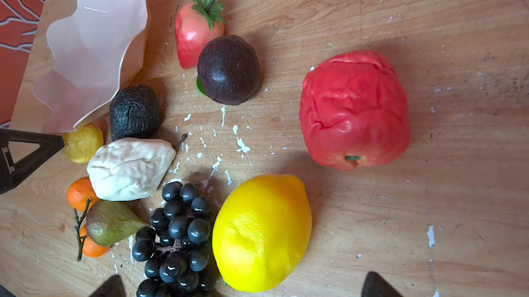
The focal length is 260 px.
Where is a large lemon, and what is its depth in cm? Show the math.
Location: (264, 221)
Edges: (213, 233), (310, 233)
Span in pixels = 310 - 213 = 97 px
Real span ≈ 7.0 cm
Depth = focal length * real span / span in pixels = 260 * 7.0 / 97 = 18.8 cm
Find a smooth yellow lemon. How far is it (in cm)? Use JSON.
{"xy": [82, 141], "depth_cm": 36.5}
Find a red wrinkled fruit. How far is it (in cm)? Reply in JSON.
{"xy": [353, 102], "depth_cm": 15.3}
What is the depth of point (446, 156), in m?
0.179
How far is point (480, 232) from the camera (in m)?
0.162
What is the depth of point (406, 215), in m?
0.183
